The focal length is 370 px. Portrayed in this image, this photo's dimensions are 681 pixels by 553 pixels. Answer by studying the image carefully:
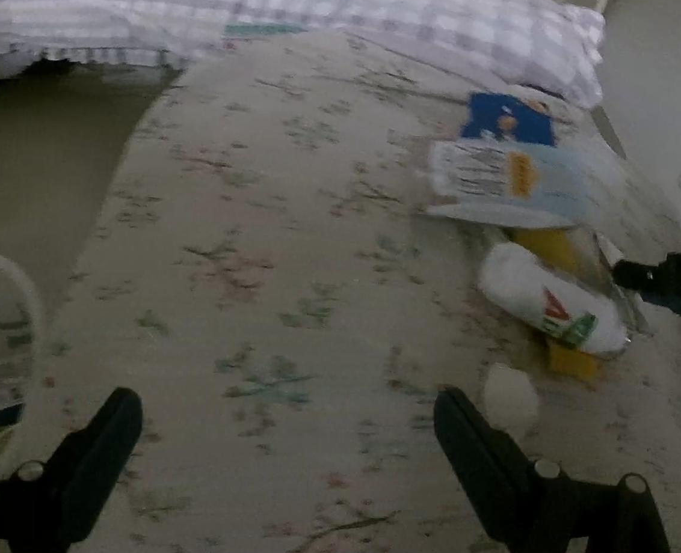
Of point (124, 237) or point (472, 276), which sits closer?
point (124, 237)

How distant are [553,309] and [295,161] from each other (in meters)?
0.196

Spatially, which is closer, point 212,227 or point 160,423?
point 160,423

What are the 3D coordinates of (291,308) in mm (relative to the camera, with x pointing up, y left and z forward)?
(-17, 26, 195)

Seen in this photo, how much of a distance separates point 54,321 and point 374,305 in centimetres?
18.6

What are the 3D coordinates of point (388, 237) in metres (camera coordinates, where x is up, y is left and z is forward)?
(0.025, -0.031, 0.234)

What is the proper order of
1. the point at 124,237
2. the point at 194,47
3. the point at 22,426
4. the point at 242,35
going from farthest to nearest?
the point at 194,47 > the point at 242,35 > the point at 124,237 > the point at 22,426

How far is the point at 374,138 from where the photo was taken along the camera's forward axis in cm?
28.7

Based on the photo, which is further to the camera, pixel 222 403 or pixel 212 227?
pixel 212 227

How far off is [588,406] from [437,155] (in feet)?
0.634

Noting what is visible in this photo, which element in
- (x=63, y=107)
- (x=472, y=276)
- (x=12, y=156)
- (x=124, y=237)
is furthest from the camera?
(x=63, y=107)

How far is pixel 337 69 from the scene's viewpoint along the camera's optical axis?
0.300 metres

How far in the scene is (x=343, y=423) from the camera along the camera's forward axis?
0.168 metres

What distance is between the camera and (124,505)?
0.407 ft

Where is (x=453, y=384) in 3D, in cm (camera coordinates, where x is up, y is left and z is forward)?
(-5.8, -6.3, 19.0)

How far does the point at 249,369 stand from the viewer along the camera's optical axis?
0.173 metres

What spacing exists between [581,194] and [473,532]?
0.677ft

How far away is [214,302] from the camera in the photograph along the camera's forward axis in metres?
0.188

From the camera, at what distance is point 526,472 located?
0.232 ft

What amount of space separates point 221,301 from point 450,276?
0.139 meters

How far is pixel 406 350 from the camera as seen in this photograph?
195 millimetres

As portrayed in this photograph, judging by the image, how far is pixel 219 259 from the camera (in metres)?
0.202

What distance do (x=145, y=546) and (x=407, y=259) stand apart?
213 millimetres
